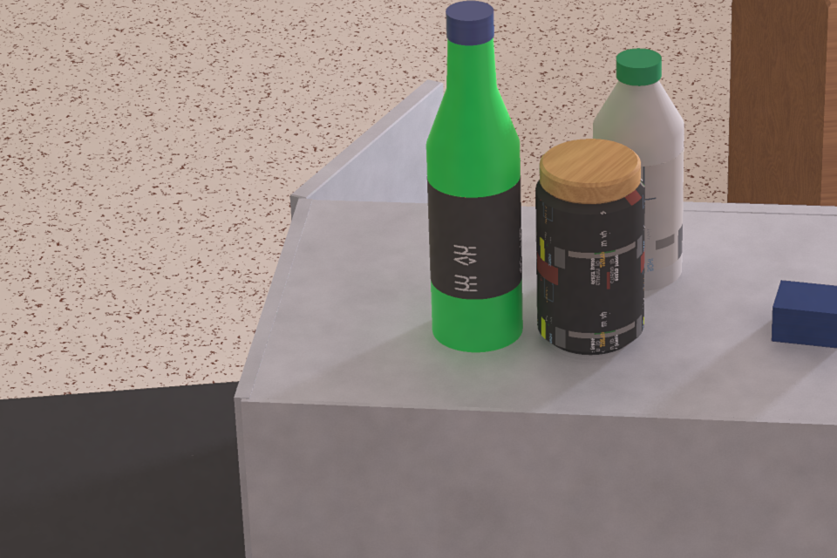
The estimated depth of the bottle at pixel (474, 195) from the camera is 1.91 m.
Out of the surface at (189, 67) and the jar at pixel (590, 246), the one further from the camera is the surface at (189, 67).
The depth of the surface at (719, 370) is 1.94 m.
